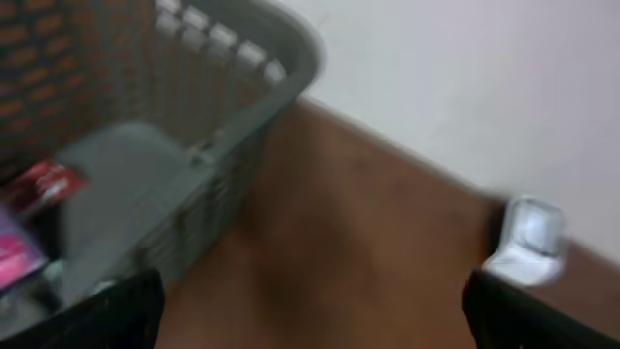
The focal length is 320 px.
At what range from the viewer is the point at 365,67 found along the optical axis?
1.826 ft

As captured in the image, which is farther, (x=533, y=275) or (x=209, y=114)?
(x=533, y=275)

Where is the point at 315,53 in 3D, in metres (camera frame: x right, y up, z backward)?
(0.002, 0.099, -0.256)

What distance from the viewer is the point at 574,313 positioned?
0.523 m

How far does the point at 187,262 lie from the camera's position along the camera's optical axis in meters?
0.367

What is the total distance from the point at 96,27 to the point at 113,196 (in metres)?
0.201

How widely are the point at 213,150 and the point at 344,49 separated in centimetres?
43.2

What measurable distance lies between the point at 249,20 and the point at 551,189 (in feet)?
1.945

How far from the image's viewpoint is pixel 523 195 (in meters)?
0.599

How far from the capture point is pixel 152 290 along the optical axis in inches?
3.54

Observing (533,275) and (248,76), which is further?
(533,275)

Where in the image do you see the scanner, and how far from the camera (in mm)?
(528, 236), 503 mm

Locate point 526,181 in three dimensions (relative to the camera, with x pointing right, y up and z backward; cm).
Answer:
(39.7, -1.2, -57.8)

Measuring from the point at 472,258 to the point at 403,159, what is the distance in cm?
21.8

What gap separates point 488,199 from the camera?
627 mm

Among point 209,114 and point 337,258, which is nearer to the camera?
point 209,114

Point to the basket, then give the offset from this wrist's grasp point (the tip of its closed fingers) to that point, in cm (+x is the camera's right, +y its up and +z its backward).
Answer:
[281, 58], offset (-2.7, 13.9, -18.8)

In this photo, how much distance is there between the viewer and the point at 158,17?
13.20 inches

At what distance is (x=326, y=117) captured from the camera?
0.640 m
